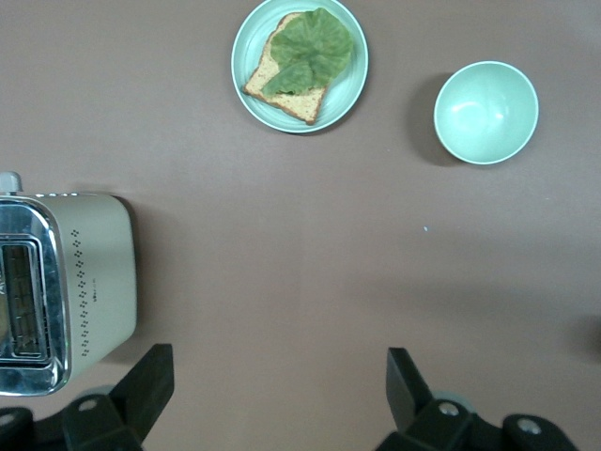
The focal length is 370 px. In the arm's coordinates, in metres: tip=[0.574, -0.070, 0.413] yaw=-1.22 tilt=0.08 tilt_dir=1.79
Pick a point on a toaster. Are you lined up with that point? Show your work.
Toaster: at (68, 262)
Where the gripper would land: (319, 248)
Error right in the picture ≈ -0.303 m
Error up in the picture ≈ 0.004 m
Picture right, in the arm's axes = (cos(yaw), sin(yaw)) = (cos(-1.22), sin(-1.22)) = (0.344, -0.939)
Picture up, in the arm's axes = (-sin(yaw), cos(yaw)) = (0.939, 0.344)
Move = error right · picture right + error up · picture up = -0.303 · (0.344, -0.939) + 0.004 · (0.939, 0.344) = (-0.100, 0.286) m
New position = tip + move = (0.574, -0.070) + (-0.100, 0.286) = (0.474, 0.216) m
Length of the move = √((-0.100)² + 0.286²) = 0.303 m
Lined up (within 0.02 m)? 0.303 ≥ 0.02, so no
